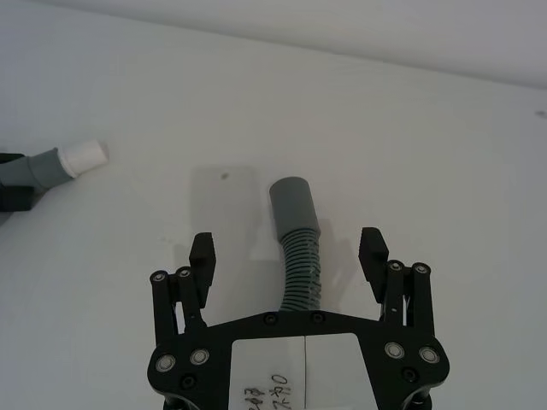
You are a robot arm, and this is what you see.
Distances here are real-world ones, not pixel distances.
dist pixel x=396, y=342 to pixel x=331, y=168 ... 150 millimetres
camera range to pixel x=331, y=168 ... 240 millimetres
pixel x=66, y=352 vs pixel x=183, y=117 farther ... Pixel x=183, y=117
